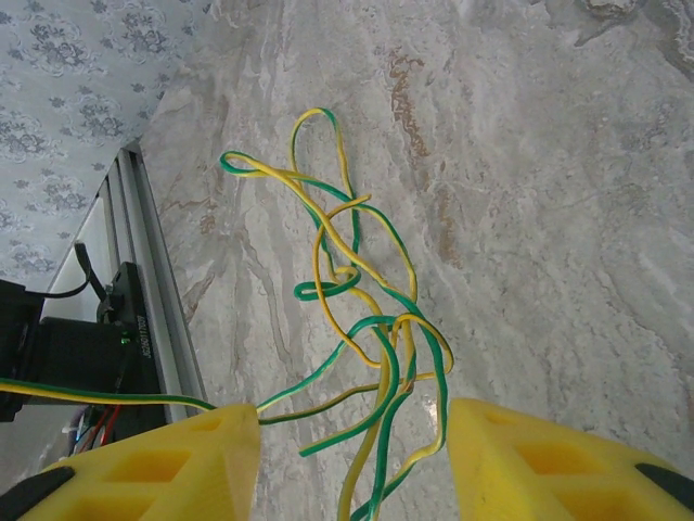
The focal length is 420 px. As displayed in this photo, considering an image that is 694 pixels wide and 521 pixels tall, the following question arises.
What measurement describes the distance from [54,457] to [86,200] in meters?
0.315

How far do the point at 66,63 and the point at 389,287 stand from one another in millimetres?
482

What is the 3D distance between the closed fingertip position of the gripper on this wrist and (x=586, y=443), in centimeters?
4.5

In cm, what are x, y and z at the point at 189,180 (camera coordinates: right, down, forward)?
(-13.4, -6.7, 35.5)

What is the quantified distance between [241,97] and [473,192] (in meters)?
0.230

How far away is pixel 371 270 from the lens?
0.592 feet

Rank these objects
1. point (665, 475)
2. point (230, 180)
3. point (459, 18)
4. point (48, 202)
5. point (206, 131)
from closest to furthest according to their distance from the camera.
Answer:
point (665, 475) < point (459, 18) < point (230, 180) < point (206, 131) < point (48, 202)

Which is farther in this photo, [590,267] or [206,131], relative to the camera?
[206,131]

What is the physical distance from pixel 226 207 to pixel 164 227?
0.335 feet

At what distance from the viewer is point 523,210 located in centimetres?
14.7

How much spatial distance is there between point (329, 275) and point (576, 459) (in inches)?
5.78

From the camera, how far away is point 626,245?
0.402ft

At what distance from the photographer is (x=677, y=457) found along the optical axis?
104 mm

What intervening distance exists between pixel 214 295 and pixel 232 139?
0.394 feet

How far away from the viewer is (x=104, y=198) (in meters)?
0.527

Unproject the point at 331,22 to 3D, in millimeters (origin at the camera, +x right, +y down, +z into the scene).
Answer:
(-11, -149, 263)

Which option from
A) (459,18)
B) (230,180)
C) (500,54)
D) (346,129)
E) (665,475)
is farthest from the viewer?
(230,180)

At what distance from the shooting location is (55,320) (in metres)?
0.297

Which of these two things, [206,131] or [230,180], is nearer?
[230,180]

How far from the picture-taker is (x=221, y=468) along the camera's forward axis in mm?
71

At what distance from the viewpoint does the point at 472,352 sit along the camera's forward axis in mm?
147

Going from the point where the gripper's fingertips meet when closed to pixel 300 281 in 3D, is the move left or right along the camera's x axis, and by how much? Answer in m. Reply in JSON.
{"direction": "left", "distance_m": 0.026}

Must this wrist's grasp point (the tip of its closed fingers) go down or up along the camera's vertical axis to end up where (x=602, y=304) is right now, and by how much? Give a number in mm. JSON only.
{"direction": "up", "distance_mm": 23}

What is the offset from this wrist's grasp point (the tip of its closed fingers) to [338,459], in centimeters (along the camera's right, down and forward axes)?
(-0.5, 4.7, 8.1)

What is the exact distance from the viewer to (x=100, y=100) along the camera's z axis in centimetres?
48.9

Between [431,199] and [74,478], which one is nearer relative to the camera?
[74,478]

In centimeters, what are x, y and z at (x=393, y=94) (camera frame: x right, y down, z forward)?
(2.2, -8.1, 20.7)
